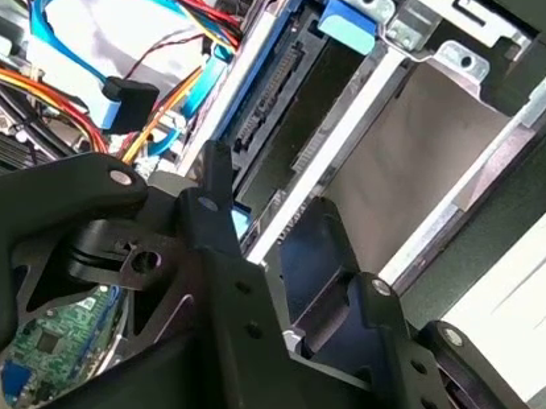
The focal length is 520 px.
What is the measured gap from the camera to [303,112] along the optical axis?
17.4 centimetres

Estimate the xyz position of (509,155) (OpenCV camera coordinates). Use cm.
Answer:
(7.2, -1.5, 16.6)

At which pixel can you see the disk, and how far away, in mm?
(271, 90), 172 mm

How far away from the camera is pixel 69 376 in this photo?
405mm

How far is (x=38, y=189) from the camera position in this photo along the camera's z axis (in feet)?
0.298

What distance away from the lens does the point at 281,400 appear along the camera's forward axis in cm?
7.1

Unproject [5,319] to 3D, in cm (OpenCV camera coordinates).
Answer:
(-3.5, 1.5, 6.4)

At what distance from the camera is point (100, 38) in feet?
0.993

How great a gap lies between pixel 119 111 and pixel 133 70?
0.197 meters

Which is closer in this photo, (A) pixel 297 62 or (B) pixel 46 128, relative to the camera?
(A) pixel 297 62

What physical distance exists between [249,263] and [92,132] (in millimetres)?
174

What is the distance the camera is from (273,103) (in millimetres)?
172

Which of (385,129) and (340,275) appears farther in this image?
(385,129)

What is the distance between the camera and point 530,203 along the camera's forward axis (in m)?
0.168

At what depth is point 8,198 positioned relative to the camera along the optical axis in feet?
0.277

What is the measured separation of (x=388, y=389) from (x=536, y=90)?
109mm

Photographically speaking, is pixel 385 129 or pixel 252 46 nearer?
pixel 252 46

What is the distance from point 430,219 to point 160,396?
0.421 ft
